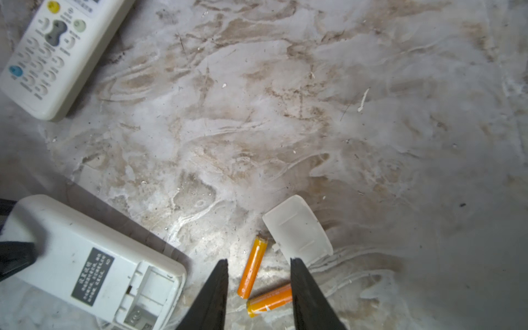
Question: Which thirds line would the white face-down remote have to cross the centre of the frame to reach: right or left?
Answer: right

Question: If the camera were level and pointing due north, would the white face-down remote be toward the east or west?
Answer: west

